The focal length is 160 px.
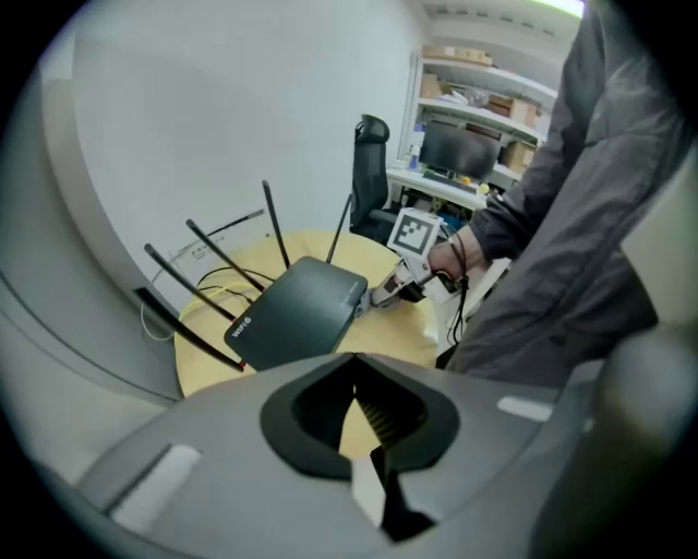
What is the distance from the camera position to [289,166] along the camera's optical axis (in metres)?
0.474

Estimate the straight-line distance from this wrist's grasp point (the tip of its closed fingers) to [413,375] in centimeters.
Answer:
4.4

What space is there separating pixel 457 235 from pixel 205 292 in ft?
1.829

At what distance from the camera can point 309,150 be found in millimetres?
492

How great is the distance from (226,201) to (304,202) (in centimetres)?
29.4

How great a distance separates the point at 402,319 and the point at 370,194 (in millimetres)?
915

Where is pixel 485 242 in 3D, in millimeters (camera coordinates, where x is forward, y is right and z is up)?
(200, 198, 52)

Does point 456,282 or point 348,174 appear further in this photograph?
point 348,174

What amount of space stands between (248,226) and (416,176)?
1203 mm

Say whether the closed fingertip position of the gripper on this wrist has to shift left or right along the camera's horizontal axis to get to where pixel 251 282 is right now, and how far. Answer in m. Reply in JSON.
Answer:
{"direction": "left", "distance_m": 0.195}

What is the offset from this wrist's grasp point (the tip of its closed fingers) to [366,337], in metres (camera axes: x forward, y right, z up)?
(0.175, 0.021, -0.053)

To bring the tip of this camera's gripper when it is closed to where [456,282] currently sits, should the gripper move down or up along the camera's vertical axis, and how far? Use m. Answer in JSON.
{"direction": "up", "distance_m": 0.047}

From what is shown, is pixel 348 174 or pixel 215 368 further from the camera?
pixel 348 174

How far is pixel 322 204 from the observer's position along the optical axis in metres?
0.675

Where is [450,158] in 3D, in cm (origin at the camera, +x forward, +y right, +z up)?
(101.3, 79.0, 94.7)

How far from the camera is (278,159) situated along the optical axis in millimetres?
433

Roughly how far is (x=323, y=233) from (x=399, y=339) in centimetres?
40.6

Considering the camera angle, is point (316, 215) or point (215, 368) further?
point (316, 215)

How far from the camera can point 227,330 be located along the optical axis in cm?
23.5

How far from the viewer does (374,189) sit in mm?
1011

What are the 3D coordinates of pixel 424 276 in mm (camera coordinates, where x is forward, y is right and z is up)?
(240, 113, 3)

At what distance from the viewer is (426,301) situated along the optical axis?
0.341 m

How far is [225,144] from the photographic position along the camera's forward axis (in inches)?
11.50

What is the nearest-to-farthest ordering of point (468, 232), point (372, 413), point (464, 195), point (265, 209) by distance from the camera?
1. point (372, 413)
2. point (468, 232)
3. point (265, 209)
4. point (464, 195)

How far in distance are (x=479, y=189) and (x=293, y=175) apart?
1.450 metres

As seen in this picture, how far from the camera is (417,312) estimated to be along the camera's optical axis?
1.059ft

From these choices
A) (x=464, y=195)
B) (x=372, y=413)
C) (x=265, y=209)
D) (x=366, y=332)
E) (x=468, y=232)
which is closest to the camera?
(x=372, y=413)
